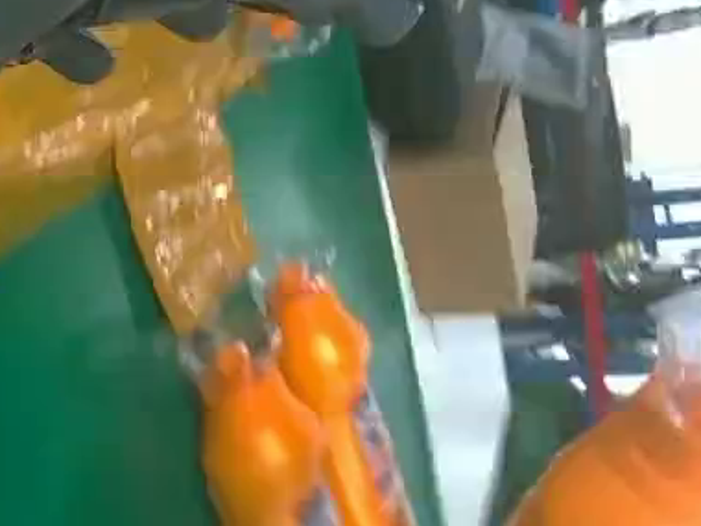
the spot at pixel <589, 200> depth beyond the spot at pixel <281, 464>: 136.5 centimetres.
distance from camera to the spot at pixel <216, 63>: 52.5 centimetres.
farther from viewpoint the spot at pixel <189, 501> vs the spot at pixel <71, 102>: The spot at pixel <189, 501>.
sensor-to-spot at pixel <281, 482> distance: 44.9 centimetres.
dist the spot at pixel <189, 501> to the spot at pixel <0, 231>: 21.8 centimetres.
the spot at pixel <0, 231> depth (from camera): 33.4 centimetres.
